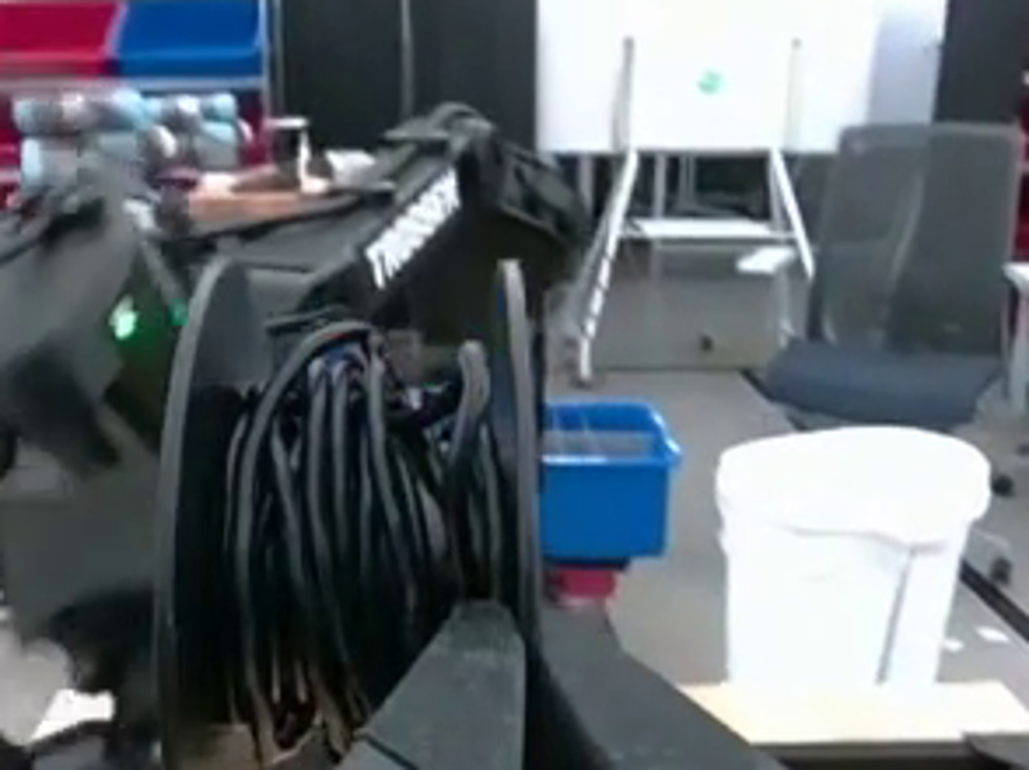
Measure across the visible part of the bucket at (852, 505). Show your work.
Actual size ≈ 37.4 cm
Opposite edges: (729, 558), (960, 558)
Apparent size = 960 − 729 = 231 px
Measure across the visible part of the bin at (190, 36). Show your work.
Actual size ≈ 54.5 cm
Opposite edges: (117, 38), (260, 38)
Apparent size = 260 − 117 = 143 px
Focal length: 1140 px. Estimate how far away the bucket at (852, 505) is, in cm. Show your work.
Distance = focal length × actual size ÷ apparent size = 1140 × 37.4 ÷ 231 = 184.6 cm
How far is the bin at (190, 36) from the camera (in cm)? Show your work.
Distance = focal length × actual size ÷ apparent size = 1140 × 54.5 ÷ 143 = 434.5 cm
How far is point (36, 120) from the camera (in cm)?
241.9
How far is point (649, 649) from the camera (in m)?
2.49
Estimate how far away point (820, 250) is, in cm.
315.0
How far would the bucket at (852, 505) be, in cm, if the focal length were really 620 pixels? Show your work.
Distance = focal length × actual size ÷ apparent size = 620 × 37.4 ÷ 231 = 100.4 cm
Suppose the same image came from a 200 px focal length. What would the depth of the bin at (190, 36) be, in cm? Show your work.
Distance = focal length × actual size ÷ apparent size = 200 × 54.5 ÷ 143 = 76.2 cm
